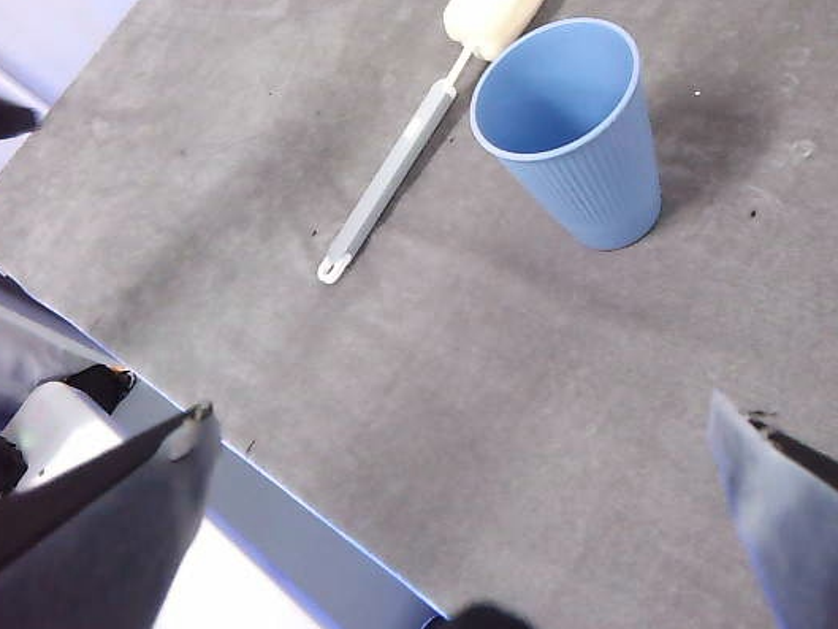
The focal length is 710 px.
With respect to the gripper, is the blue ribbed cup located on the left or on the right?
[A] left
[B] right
[B] right
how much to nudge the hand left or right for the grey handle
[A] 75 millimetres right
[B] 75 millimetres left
[B] 75 millimetres left
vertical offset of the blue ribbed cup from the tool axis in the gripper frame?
19 millimetres up.
